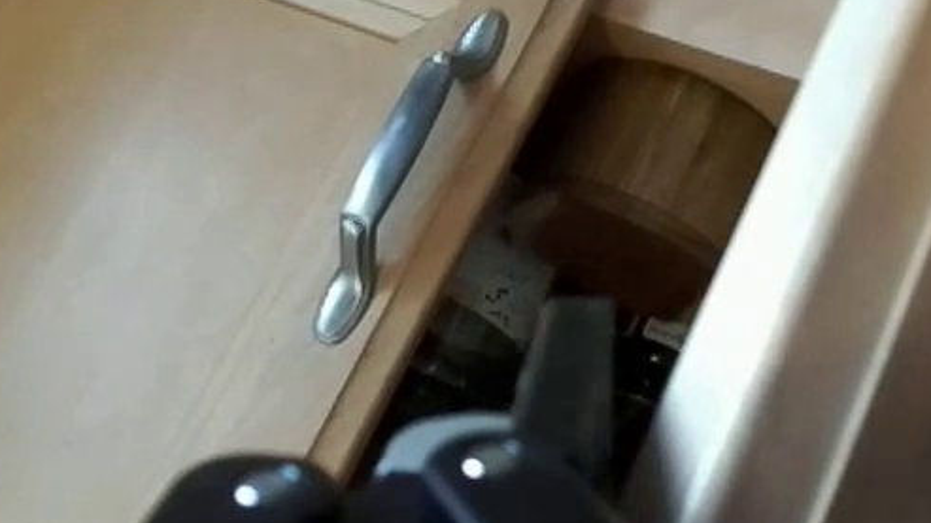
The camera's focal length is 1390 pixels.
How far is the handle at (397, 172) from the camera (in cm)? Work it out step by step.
Physical span: about 12.3 cm
Edges: (314, 335), (481, 11)
Apparent span = sqrt((481 - 314)^2 + (335 - 11)^2) = 365 px
Distance = focal length * physical span / apparent span = 1390 * 12.3 / 365 = 46.8 cm
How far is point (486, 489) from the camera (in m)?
0.120
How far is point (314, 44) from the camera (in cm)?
48.8
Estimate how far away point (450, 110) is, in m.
0.457
